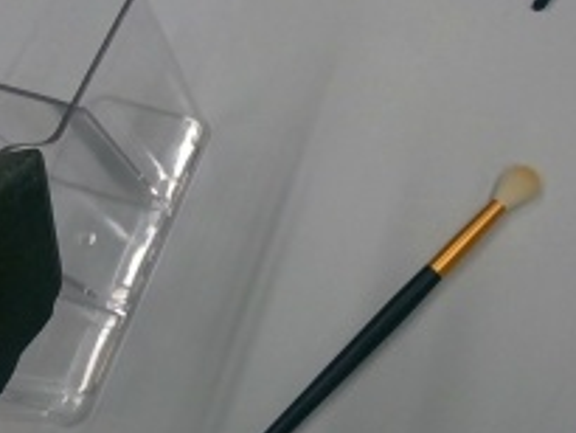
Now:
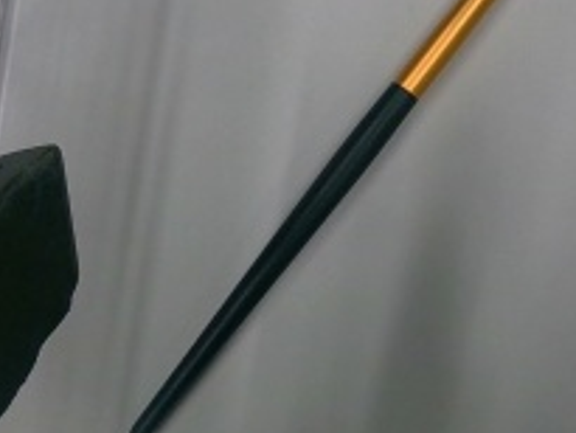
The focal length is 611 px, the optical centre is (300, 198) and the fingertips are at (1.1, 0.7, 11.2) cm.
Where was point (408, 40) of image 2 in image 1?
[438, 241]
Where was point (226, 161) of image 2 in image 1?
[308, 304]
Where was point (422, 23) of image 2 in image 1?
[448, 232]
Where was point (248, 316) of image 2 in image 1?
[307, 417]
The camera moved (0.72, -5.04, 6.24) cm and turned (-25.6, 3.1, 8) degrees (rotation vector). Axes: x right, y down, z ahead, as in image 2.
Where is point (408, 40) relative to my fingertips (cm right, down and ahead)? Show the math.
Match in image 1: (438, 241)
Lens distortion: small
Without the rotation = (438, 241) rotated by (25.6, -3.1, -8) degrees = (397, -61)
Parallax in y = -61 − 40 = -101 px
Pixels from centre = -61 − 198 = -259 px
Depth = (focal length × move down − pixels from centre × move ahead) ÷ parallax = (611 × (-5.04) − (-259) × 6.24) ÷ (-101) = (-3079.44 − (-1616.16)) ÷ (-101) = -1463.28 ÷ (-101) = 14.5 cm
Right of the camera = (x − centre x) × depth ÷ focal length = (408 − 300) × 14.5 ÷ 611 = 2.6 cm
Down from the camera = (y − centre y) × depth ÷ focal length = (40 − 198) × 14.5 ÷ 611 = -3.7 cm
From the fingertips = (right, down, depth) − fingertips = (2.6, -3.7, 14.5) − (1.1, 0.7, 11.2) = (1.5, -4.4, 3.3) cm
Is that point where the fingertips would close? no
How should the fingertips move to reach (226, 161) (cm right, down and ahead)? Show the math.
Match in image 1: (308, 304)
Lens distortion: small
Without the rotation = (308, 304) rotated by (25.6, -3.1, -8) degrees = (270, 27)
Parallax in y = 27 − 161 = -134 px
Pixels from centre = 27 − 198 = -171 px
Depth = (focal length × move down − pixels from centre × move ahead) ÷ parallax = (611 × (-5.04) − (-171) × 6.24) ÷ (-134) = (-3079.44 − (-1067.04)) ÷ (-134) = -2012.4 ÷ (-134) = 15.0 cm
Right of the camera = (x − centre x) × depth ÷ focal length = (226 − 300) × 15.0 ÷ 611 = -1.8 cm
Down from the camera = (y − centre y) × depth ÷ focal length = (161 − 198) × 15.0 ÷ 611 = -0.9 cm
From the fingertips = (right, down, depth) − fingertips = (-1.8, -0.9, 15.0) − (1.1, 0.7, 11.2) = (-2.9, -1.6, 3.8) cm
Is that point where the fingertips would close? no
